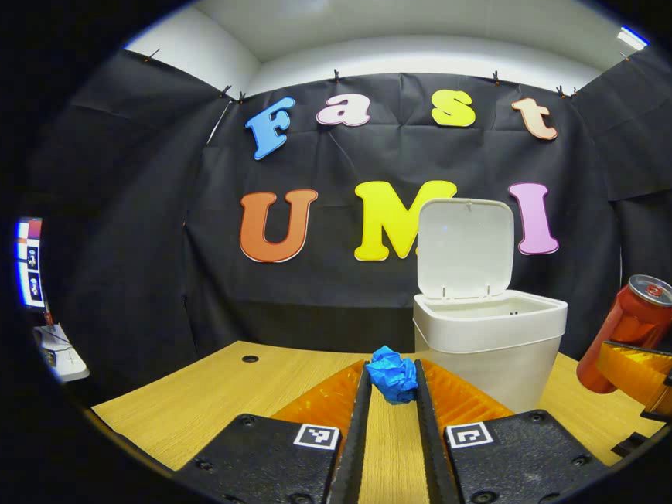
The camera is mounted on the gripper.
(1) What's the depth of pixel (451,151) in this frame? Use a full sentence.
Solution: The camera sees pixel (451,151) at a depth of 732 mm.
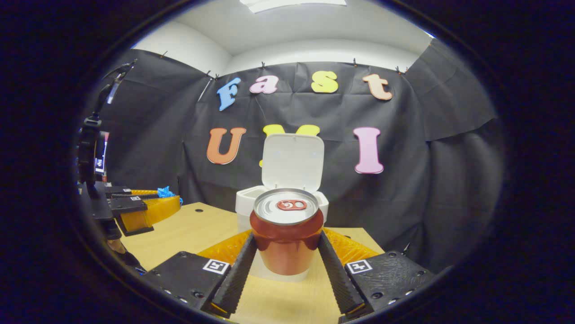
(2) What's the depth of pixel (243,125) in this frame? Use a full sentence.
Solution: The camera sees pixel (243,125) at a depth of 929 mm.
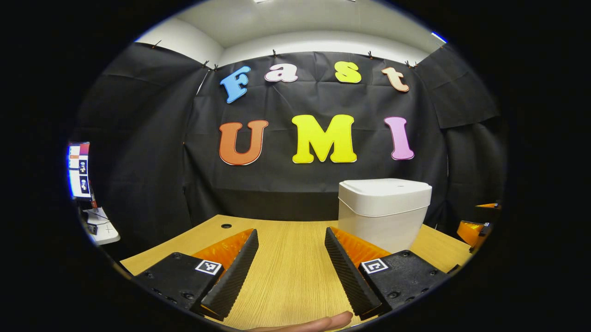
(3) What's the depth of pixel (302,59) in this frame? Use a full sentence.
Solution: The camera sees pixel (302,59) at a depth of 756 mm.
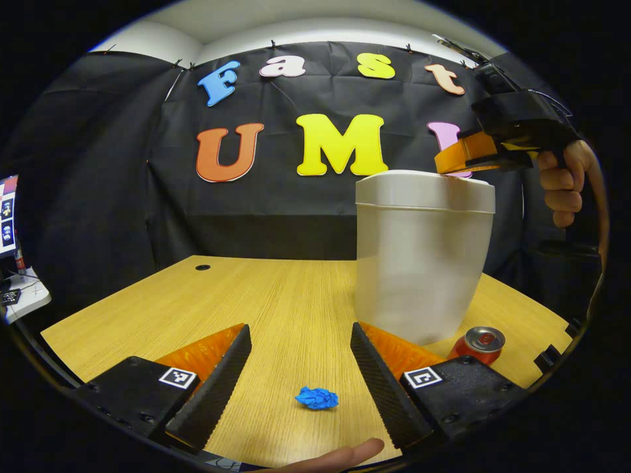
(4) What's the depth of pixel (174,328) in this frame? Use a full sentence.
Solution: The camera sees pixel (174,328) at a depth of 271 mm.
